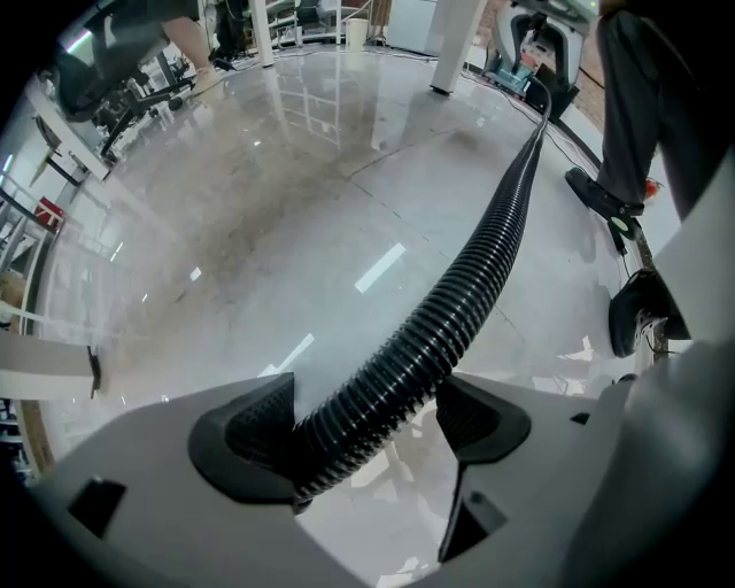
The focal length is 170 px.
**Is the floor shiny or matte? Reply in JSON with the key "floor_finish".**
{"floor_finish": "shiny"}

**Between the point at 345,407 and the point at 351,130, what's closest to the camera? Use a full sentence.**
Between the point at 345,407 and the point at 351,130, the lens is nearest to the point at 345,407.

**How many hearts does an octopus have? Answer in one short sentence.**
An octopus has three hearts.

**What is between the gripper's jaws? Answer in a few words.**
a black ribbed hose

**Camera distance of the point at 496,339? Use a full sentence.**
The camera depth at the point at 496,339 is 11.6 centimeters.

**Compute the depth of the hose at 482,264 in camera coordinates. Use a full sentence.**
The camera sees the hose at 482,264 at a depth of 9.9 centimeters.

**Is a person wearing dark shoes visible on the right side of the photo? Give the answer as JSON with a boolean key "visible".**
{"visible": true}

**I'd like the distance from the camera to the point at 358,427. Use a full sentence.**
The camera depth at the point at 358,427 is 8.1 centimeters.

